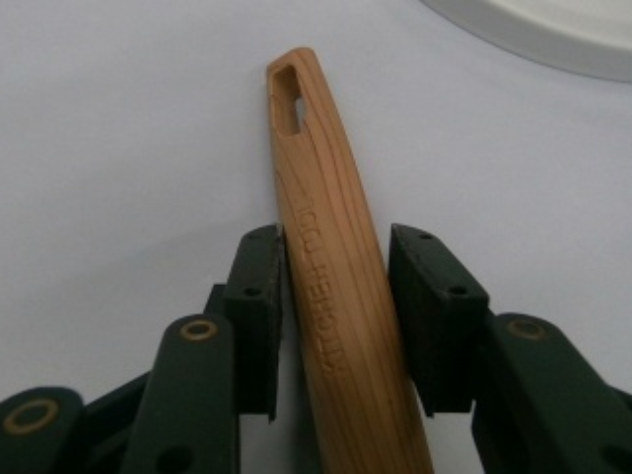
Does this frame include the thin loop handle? No
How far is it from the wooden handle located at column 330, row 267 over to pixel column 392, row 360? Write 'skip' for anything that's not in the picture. 0.022 m
